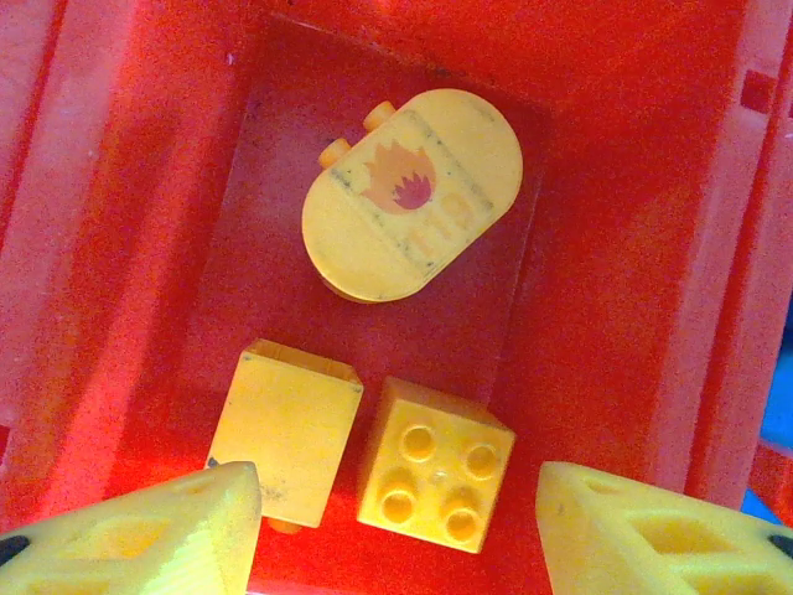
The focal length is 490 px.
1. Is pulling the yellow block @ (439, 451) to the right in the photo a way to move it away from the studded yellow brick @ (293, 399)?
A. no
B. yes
B. yes
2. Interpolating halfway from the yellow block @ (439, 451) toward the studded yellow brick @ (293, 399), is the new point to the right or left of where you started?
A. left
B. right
A. left
